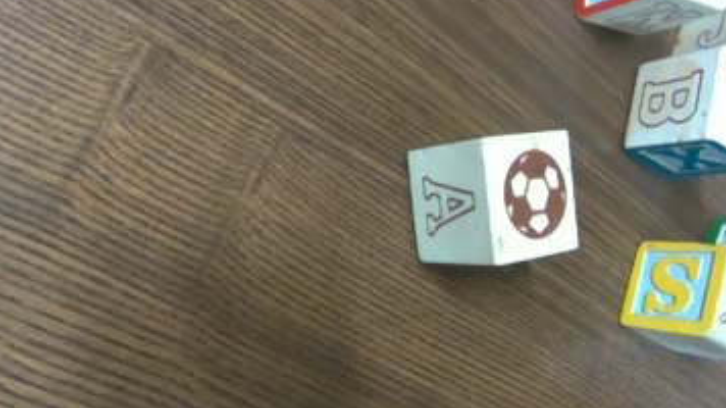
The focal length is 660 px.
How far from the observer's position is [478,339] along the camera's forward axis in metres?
0.196

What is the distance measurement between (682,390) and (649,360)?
23 millimetres

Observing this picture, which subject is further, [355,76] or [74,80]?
[355,76]

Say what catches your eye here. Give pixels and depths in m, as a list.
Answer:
- cube (492,196): 0.160 m

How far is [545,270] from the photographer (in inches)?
8.34

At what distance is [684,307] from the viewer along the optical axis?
21.5cm

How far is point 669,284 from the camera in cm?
22.2

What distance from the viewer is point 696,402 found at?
25.3 cm

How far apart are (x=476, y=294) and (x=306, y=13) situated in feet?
0.301

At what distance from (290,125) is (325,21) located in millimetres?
29

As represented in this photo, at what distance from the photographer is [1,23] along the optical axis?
0.128m

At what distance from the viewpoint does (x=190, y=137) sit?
15.0 cm

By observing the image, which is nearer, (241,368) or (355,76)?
(241,368)

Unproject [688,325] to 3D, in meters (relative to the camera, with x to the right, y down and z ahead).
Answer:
(0.097, 0.037, 0.212)

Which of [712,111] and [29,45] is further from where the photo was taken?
[712,111]

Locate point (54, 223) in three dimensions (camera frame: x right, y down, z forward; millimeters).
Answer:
(-65, 4, 132)

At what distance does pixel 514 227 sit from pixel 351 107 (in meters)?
0.051

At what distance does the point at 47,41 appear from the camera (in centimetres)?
13.3
